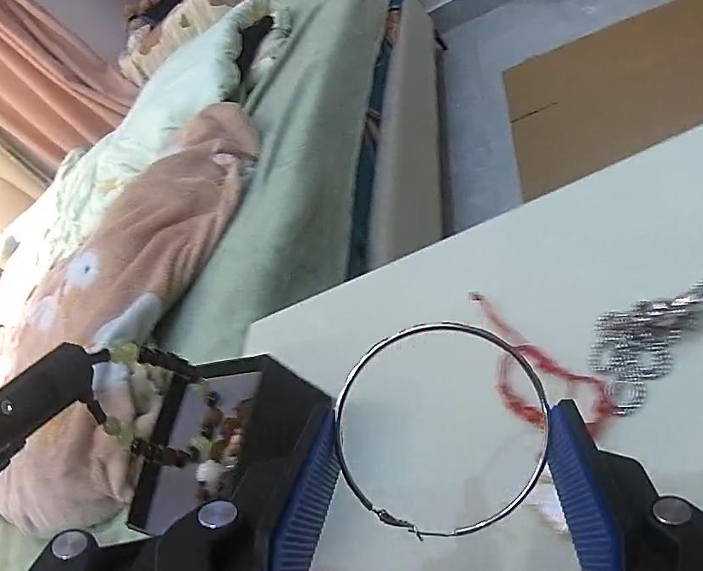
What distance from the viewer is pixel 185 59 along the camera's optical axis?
968mm

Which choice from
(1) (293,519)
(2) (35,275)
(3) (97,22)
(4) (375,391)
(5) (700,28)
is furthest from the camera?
(3) (97,22)

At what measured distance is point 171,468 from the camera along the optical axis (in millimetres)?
331

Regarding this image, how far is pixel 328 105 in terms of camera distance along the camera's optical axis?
73.6cm

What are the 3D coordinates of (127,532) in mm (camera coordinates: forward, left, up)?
(410, 212, -220)

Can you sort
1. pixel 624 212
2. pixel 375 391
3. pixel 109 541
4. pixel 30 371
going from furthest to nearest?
pixel 109 541 > pixel 375 391 > pixel 624 212 > pixel 30 371

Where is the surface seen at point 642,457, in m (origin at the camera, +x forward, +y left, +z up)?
(0.184, -0.117, -0.073)

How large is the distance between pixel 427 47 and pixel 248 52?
60.0 centimetres

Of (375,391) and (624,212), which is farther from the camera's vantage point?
(375,391)

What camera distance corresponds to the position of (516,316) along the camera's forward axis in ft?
0.883

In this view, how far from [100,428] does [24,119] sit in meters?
2.198

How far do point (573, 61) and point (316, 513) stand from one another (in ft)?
4.229

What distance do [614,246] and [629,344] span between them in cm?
6.0

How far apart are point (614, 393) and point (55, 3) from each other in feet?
8.042

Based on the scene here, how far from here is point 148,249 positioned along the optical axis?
1.960 feet

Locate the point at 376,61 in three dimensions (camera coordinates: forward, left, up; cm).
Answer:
(99.3, -3.9, 45.0)

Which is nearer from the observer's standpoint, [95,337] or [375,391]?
[375,391]

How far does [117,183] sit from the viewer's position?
3.150ft

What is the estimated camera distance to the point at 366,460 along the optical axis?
283mm

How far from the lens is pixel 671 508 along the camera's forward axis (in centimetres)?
7.0

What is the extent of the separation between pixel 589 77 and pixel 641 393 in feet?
3.509

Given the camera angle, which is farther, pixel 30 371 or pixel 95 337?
pixel 95 337

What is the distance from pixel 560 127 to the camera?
1.014 m
